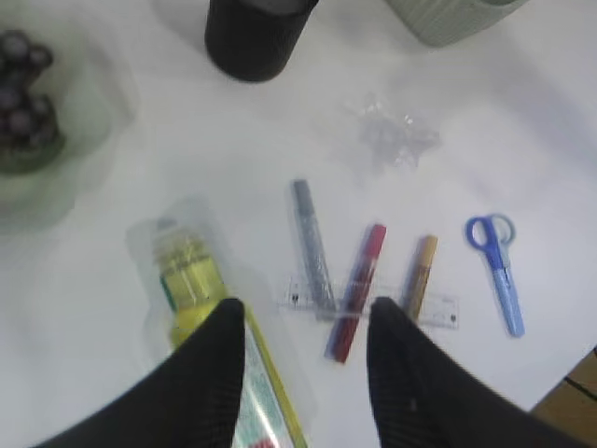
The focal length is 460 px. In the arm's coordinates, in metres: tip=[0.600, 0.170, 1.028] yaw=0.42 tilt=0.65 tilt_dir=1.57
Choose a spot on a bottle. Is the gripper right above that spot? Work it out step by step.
Bottle: at (191, 281)
Spot straight below the gripper: (204, 314)
Offset right in the image ~ -0.015 m
Offset up in the image ~ 0.024 m
Image right, in the arm's axes = (cos(yaw), sin(yaw)) = (cos(0.42), sin(0.42)) = (0.913, 0.408)
Image up, in the arm's axes = (-sin(yaw), cos(yaw)) = (-0.408, 0.913)
Move = offset right * image right + offset up * image up = -0.015 * (0.913, 0.408) + 0.024 * (-0.408, 0.913) = (-0.023, 0.016) m
Goal = tip + move = (0.600, 0.170) + (-0.023, 0.016) = (0.577, 0.186) m
Distance to move = sqrt((-0.023)**2 + 0.016**2) = 0.028 m
Lined up (within 0.02 m)? 0.028 >= 0.02, so no
